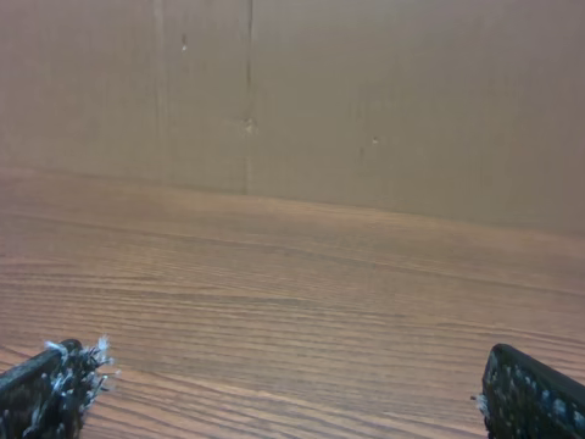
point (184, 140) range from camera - 24.9 in
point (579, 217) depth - 23.0 in
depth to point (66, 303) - 15.1 in
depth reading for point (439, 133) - 22.3 in
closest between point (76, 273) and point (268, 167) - Point (76, 273)
